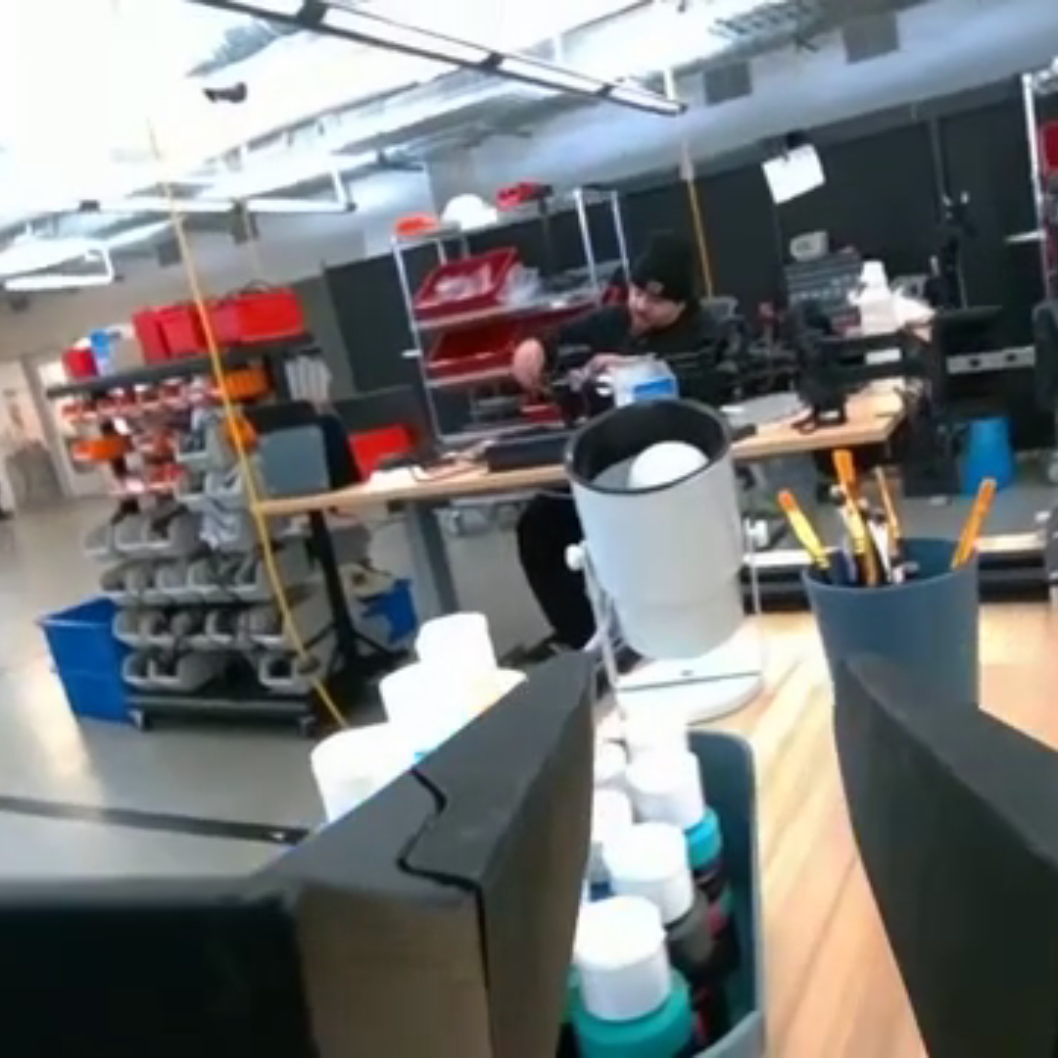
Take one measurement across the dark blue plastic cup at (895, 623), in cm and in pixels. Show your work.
True span ≈ 7.5 cm
Edges: (818, 623), (977, 623)
Apparent span = 977 - 818 = 159 px
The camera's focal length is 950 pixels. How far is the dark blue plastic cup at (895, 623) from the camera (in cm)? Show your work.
Depth = focal length · true span / apparent span = 950 · 7.5 / 159 = 44.8 cm
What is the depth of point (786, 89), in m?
4.70
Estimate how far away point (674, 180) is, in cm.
480.3
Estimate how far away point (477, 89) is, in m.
5.05
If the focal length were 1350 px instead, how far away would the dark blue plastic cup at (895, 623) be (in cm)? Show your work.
Depth = focal length · true span / apparent span = 1350 · 7.5 / 159 = 63.7 cm
